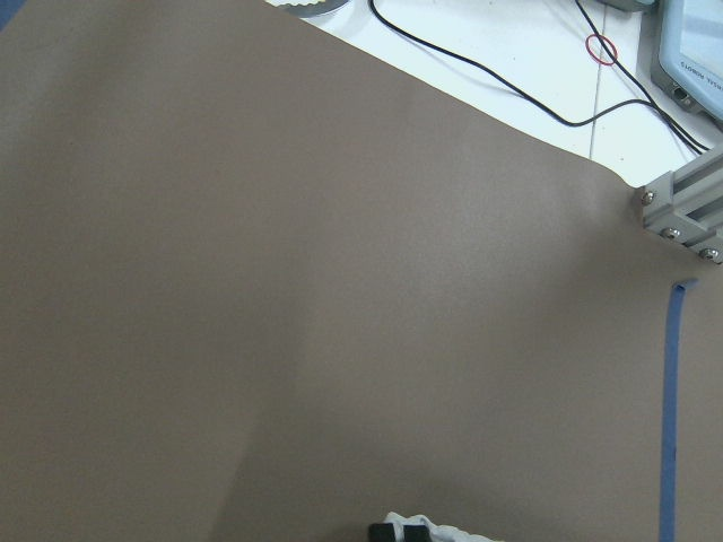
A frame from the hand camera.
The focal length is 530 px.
Q1. Depth-wise, the surface at (x=142, y=17) or the surface at (x=685, y=19): which comes first? Answer in a sentence.
A1. Between the surface at (x=142, y=17) and the surface at (x=685, y=19), the one closer to the camera is the surface at (x=142, y=17).

Q2. In this image, which is closer: the surface at (x=613, y=67) or the surface at (x=19, y=255)? Answer in a sentence.
A2. Comparing how far the surface at (x=613, y=67) and the surface at (x=19, y=255) are from the camera, the nearer is the surface at (x=19, y=255).

Q3. whats closer to the camera the surface at (x=57, y=408) or the surface at (x=45, y=59)
Answer in a sentence.
A3. For the surface at (x=57, y=408) versus the surface at (x=45, y=59), closer to the camera is the surface at (x=57, y=408).

Q4. Straight-line distance, the surface at (x=19, y=255) to the surface at (x=45, y=59)? Answer in a sentence.
A4. In the real scene, the surface at (x=19, y=255) and the surface at (x=45, y=59) are separated by 10.0 centimeters, point to point.

Q5. Where along the depth axis is the surface at (x=167, y=402), counting from the camera? Answer in a sentence.
A5. The depth of the surface at (x=167, y=402) is 21.2 centimeters.

Q6. Between the surface at (x=167, y=402) and the surface at (x=142, y=17), what's the distance? Answer in a sentence.
A6. The distance of the surface at (x=167, y=402) from the surface at (x=142, y=17) is about 19.8 centimeters.

Q7. If you measured straight from the surface at (x=685, y=19) to the surface at (x=57, y=408) with a ruler, what would you get? Answer in a sentence.
A7. The distance of the surface at (x=685, y=19) from the surface at (x=57, y=408) is about 71.4 centimeters.

